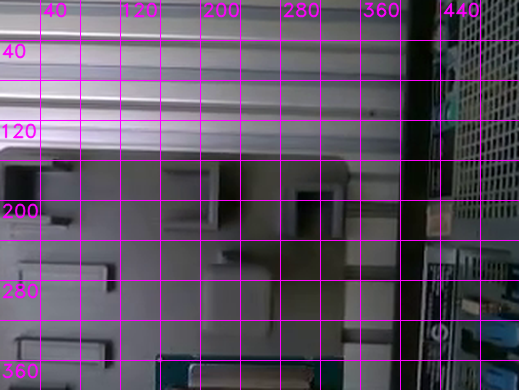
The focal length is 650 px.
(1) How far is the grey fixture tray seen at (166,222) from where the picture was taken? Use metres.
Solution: approx. 0.392 m
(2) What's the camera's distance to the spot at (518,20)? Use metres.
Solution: approx. 0.292 m
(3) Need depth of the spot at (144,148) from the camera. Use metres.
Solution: approx. 0.403 m
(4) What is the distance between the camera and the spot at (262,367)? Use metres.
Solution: approx. 0.159 m
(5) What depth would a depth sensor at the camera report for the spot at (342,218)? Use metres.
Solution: approx. 0.365 m
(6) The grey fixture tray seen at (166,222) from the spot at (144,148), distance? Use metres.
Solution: approx. 0.049 m
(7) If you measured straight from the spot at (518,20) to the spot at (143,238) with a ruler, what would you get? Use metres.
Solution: approx. 0.230 m
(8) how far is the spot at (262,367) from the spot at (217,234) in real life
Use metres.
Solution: approx. 0.240 m
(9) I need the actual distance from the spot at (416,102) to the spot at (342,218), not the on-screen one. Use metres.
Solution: approx. 0.087 m
